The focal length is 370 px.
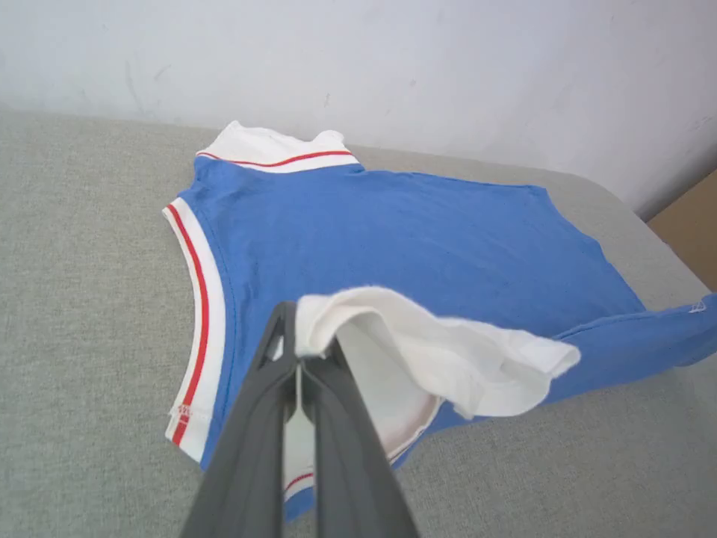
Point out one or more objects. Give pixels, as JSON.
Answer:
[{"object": "white sleeve", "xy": [433, 352]}]

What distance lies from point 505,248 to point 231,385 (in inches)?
11.97

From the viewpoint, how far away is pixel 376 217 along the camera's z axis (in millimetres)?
358

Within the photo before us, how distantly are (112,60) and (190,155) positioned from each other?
0.204 m

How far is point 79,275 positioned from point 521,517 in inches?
12.74

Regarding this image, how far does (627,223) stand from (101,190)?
2.084 feet

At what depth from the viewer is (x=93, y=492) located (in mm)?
160

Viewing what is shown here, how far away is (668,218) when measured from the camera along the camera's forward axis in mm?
1023

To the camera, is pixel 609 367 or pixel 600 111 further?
pixel 600 111

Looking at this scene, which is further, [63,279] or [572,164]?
[572,164]

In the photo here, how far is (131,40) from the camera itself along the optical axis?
15.38 inches

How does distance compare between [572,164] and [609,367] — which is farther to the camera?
[572,164]

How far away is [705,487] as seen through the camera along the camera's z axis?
326mm

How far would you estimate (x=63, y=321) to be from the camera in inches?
7.69

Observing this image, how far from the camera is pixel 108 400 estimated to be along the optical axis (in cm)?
18.1

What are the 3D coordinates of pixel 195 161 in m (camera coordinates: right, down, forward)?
(-0.148, -0.098, 0.315)

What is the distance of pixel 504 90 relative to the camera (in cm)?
62.6

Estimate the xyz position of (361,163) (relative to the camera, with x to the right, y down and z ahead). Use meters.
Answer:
(0.002, -0.124, 0.430)
